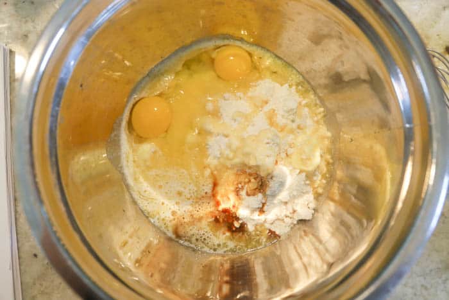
Measure the width of the white powder seen at (267, 151) from the image. Answer in cm. Tell me briefly. The white powder seen at (267, 151): about 9.9 cm.
Measure the width of the raw egg seen at (151, 117) from the image. Answer in cm. Tell me briefly. The raw egg seen at (151, 117): about 3.8 cm.
Measure the width of the batter ingredient mixture from the image. Answer in cm. Tell me briefly. The batter ingredient mixture: about 18.4 cm.
Estimate the real-world distance between the batter ingredient mixture seen at (225, 147) and the white powder seen at (267, 151). Answer in cm. Answer in a sentence. They're about 3.7 cm apart.
From where this photo was taken, how far away is the raw egg seen at (151, 117) in cm? Tell me briefly. 52.1 cm or so.
Estimate the distance from the camera to the batter ingredient mixture. Answer in cm. Tell me briefly. Approximately 52.9 cm.
